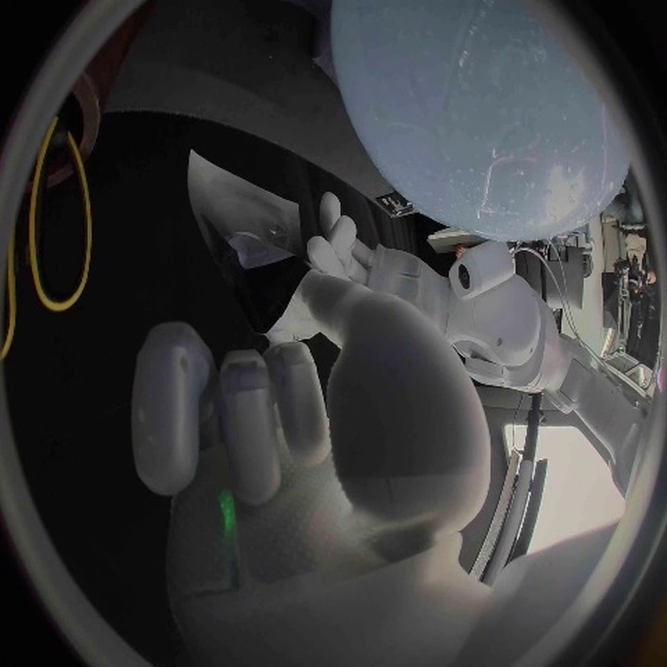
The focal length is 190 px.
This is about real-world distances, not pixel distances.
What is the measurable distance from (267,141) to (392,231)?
5.380ft

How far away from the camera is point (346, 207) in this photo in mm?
966

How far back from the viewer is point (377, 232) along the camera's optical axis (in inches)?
51.59

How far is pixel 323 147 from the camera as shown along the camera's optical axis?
0.251 meters

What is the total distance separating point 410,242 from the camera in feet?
7.170

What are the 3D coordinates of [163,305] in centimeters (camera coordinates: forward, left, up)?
(33.9, 39.2, 5.3)

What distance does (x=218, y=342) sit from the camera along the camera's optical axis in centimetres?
46.2

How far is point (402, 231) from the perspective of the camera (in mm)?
1884

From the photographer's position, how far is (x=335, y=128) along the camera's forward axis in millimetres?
210

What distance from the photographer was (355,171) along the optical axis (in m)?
0.329

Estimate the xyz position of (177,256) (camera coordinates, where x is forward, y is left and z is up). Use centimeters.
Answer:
(35.6, 37.3, 15.1)

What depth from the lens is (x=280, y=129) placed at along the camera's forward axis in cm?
19.6

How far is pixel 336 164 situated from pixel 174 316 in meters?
0.454

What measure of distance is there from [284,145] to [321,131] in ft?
0.201

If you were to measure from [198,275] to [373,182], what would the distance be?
47.2 centimetres

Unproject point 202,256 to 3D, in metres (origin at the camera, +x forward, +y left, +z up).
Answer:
(0.410, 0.332, 0.162)

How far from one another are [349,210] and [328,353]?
26.28 inches
